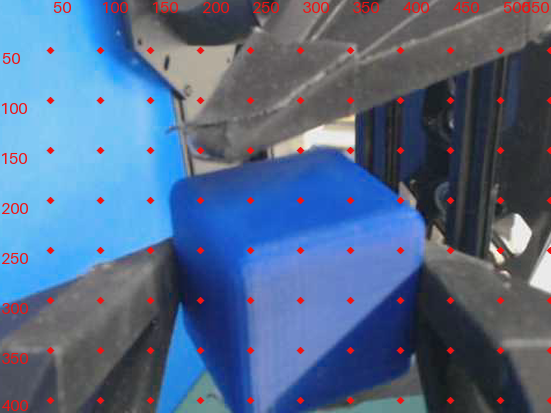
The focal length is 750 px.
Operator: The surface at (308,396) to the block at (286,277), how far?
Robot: ~2.7 centimetres.
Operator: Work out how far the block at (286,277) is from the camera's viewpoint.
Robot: ~12.6 centimetres.
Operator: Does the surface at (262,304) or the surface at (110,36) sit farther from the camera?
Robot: The surface at (110,36).
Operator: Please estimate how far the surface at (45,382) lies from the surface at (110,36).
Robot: ~46.0 centimetres.
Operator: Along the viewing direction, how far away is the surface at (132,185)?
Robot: ~55.6 centimetres.
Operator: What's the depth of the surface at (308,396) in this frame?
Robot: ~13.9 centimetres.
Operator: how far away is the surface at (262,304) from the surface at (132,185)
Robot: ~44.3 centimetres.
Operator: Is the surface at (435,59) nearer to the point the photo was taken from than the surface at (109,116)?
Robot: Yes.
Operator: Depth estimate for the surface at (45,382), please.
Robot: ~8.9 centimetres.
